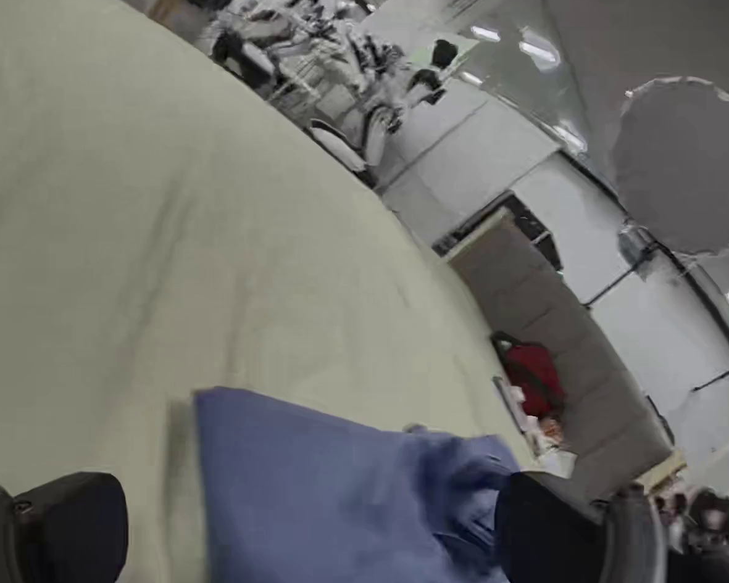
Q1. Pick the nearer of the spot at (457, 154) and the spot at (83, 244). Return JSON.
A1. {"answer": "spot at (83, 244)"}

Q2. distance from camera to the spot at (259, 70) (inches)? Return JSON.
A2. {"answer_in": 117.0}

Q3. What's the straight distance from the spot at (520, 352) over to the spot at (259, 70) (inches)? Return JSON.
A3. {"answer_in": 135.3}

